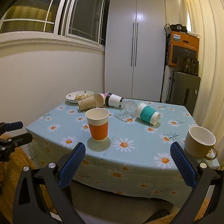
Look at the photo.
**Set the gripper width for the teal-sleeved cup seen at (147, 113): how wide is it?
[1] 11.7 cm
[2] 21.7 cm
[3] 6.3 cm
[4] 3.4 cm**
[3]

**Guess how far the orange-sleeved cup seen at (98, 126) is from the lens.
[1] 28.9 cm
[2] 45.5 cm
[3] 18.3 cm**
[1]

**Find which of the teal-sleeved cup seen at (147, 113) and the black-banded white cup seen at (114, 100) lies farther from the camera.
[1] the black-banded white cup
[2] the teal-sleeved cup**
[1]

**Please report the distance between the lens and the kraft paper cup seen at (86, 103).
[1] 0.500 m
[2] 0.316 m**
[1]

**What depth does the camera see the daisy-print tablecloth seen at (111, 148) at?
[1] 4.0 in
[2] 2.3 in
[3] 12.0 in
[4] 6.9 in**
[3]

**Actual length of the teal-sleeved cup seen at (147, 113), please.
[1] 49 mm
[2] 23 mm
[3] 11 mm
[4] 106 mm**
[4]

